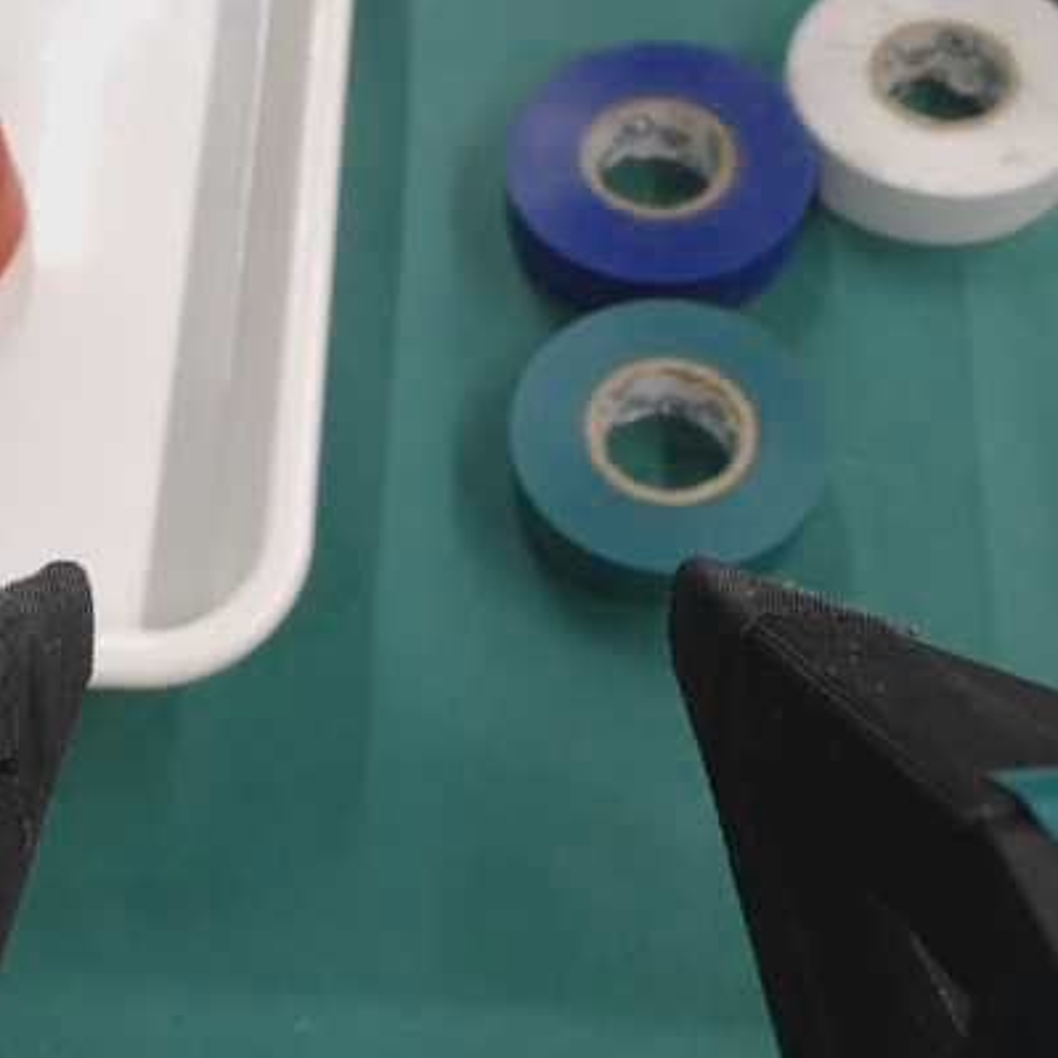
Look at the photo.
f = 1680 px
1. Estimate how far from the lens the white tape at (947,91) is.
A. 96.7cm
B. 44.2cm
B.
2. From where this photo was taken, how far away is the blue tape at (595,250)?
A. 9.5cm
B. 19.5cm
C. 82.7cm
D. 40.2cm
D.
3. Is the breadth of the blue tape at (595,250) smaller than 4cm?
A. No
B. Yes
A.
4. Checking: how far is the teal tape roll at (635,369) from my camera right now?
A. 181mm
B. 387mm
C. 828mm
B.
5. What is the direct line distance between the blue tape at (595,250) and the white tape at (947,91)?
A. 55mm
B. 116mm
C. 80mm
B.
